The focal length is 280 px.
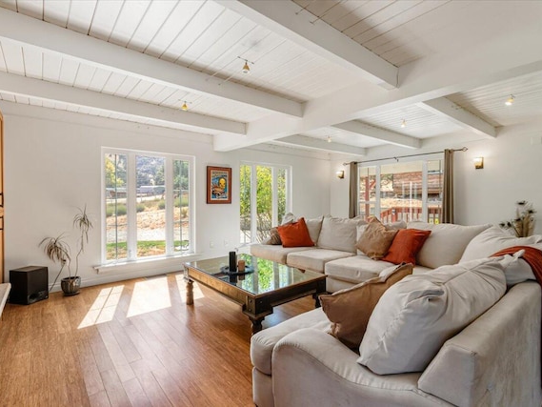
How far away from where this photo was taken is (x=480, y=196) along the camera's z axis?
514 cm

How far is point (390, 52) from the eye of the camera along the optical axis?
7.59 ft

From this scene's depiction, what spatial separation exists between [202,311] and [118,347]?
3.04ft

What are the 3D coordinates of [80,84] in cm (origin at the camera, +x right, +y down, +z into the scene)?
(-200, -125, 298)

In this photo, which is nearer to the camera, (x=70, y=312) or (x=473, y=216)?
(x=70, y=312)

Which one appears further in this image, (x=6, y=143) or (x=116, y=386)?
(x=6, y=143)

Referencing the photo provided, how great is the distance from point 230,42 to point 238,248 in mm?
4214

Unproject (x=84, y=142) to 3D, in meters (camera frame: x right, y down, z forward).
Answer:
(-2.68, -0.88, 4.08)

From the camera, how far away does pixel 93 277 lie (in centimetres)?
415

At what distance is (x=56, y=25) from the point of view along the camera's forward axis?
77.8 inches

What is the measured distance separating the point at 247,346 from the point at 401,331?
5.68 feet

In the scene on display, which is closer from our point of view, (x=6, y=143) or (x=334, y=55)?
(x=334, y=55)

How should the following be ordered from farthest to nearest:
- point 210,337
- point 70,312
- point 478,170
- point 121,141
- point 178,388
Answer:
point 478,170 → point 121,141 → point 70,312 → point 210,337 → point 178,388

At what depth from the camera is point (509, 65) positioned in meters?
2.00

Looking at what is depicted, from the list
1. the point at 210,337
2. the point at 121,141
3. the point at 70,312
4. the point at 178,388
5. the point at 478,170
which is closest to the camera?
the point at 178,388

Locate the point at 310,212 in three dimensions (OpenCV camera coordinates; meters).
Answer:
(0.98, 0.22, 7.15)

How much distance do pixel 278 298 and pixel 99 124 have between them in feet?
12.0

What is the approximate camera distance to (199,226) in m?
5.21

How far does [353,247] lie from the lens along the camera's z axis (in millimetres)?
4045

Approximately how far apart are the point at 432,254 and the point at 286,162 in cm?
409

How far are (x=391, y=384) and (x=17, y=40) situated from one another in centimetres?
284

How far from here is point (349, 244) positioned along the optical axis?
4.10 m

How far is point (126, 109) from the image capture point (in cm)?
342
